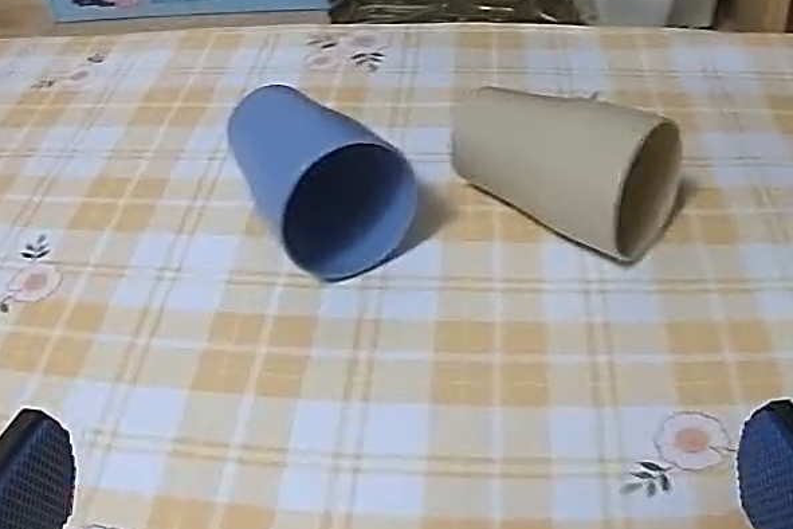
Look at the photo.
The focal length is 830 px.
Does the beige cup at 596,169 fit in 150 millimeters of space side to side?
yes
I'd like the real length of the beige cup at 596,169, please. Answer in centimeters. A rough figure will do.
around 12 centimeters
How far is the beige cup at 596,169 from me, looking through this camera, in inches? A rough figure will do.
around 14 inches
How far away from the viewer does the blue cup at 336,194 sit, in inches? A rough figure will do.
around 17 inches
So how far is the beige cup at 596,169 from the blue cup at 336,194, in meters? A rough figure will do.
around 0.14 meters
